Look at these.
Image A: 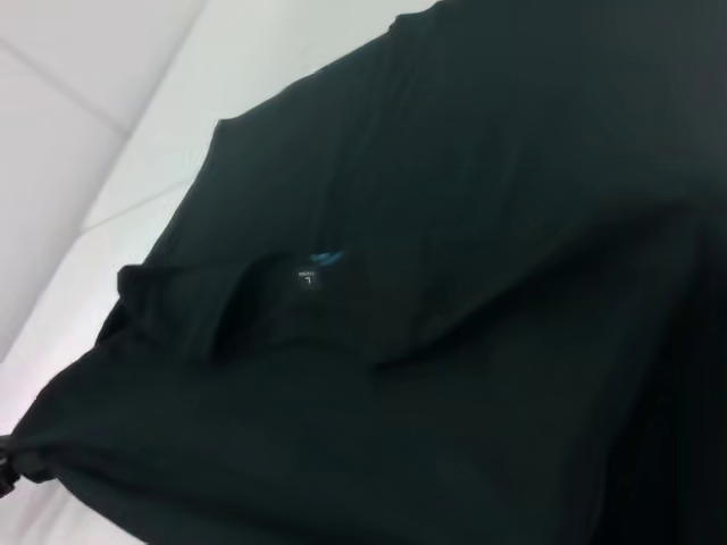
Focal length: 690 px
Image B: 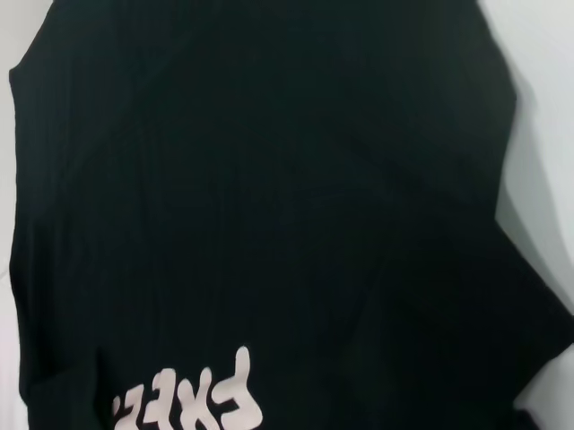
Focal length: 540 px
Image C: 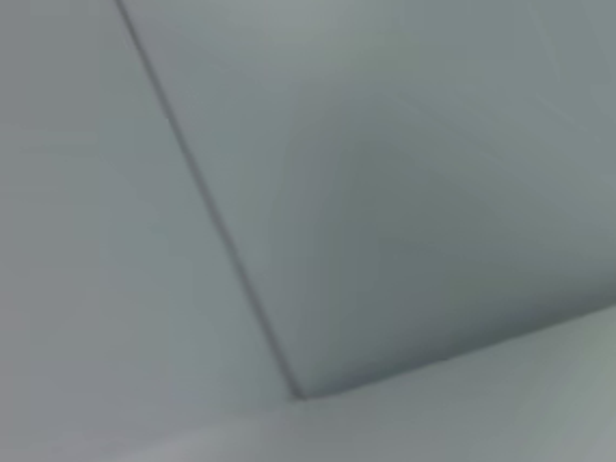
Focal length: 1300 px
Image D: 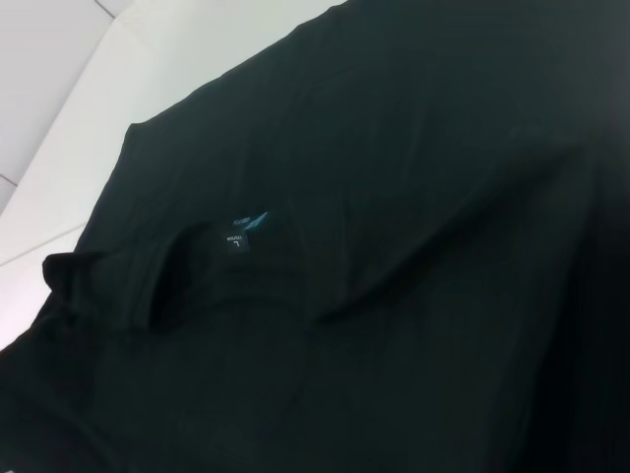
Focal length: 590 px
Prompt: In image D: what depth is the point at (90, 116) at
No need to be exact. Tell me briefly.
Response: Looks like 34 in.

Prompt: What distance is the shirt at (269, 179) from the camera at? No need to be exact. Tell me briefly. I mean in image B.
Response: That's 12 in.

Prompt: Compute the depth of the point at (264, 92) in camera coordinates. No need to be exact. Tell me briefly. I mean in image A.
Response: Depth: 27 in.

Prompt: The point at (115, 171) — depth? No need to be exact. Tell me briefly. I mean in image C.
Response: It's about 41 in away.

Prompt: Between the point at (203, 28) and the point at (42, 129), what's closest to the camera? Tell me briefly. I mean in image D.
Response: The point at (203, 28) is closer.

